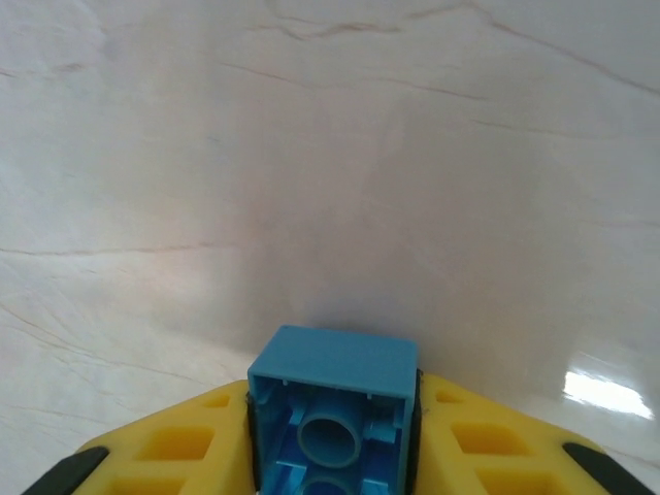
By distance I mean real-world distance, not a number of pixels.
Input: Find the distance between point <205, 341> and point <343, 134>.
Output: Around 6.8 cm.
Input: Compute the depth of point <343, 134> in camera coordinates.
Output: Point <343, 134> sits about 8.6 cm away.
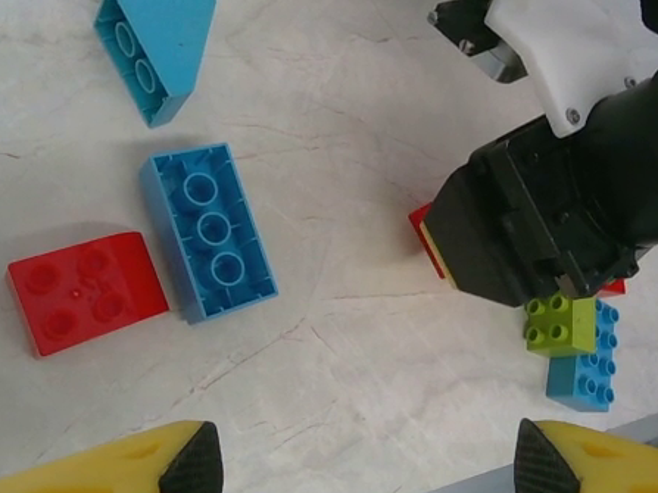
Input: Find the distance between point <618, 274> and point <355, 253>.
Output: Around 11.9 cm.
Input: Compute the depth of point <346, 158> in camera coordinates.
Output: Point <346, 158> sits about 28.7 cm away.
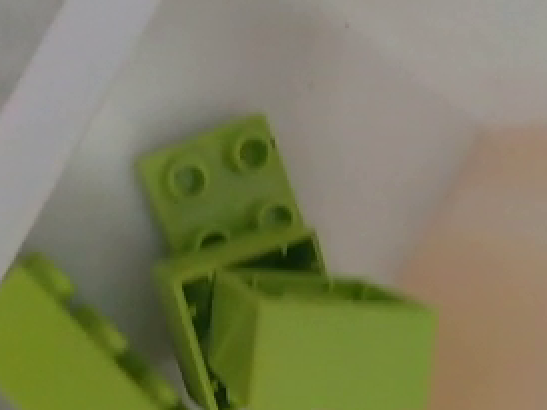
Input: Find the distance between point <179, 285> and point <505, 111>.
Output: Around 9.4 cm.
Input: Compute the depth of point <327, 391> in camera coordinates.
Output: Point <327, 391> sits about 12.9 cm away.
